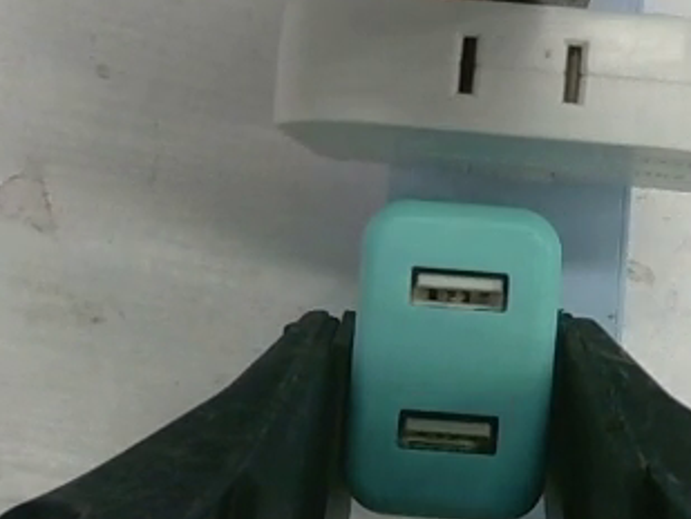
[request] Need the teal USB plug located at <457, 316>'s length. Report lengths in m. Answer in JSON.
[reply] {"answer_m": 0.041}
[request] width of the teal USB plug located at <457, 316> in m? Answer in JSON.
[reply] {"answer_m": 0.026}
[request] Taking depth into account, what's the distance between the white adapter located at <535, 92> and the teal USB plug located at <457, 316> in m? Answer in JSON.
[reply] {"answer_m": 0.031}
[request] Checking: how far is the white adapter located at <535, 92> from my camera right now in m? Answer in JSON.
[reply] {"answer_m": 0.120}
